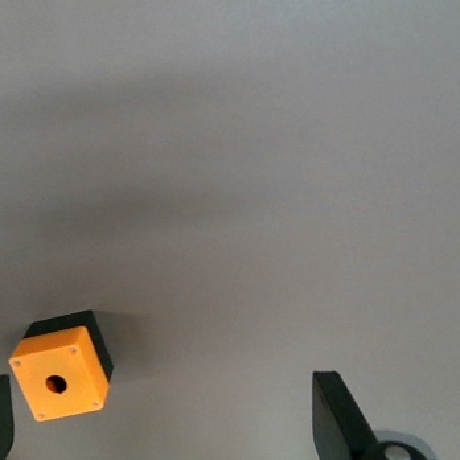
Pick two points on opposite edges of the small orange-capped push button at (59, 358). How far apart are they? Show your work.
Real span ≈ 9.7 cm
Opposite edges: (50, 318), (72, 414)
Apparent span = √((72 - 50)² + (414 - 318)²) = 98 px
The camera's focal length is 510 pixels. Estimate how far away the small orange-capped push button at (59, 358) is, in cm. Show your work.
Distance = focal length × real span / apparent span = 510 × 9.7 / 98 = 50.5 cm
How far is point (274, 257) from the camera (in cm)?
51.0
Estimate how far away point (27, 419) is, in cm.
58.4
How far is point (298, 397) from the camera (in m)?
0.564
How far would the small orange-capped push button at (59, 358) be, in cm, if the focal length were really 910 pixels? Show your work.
Distance = focal length × real span / apparent span = 910 × 9.7 / 98 = 90.1 cm
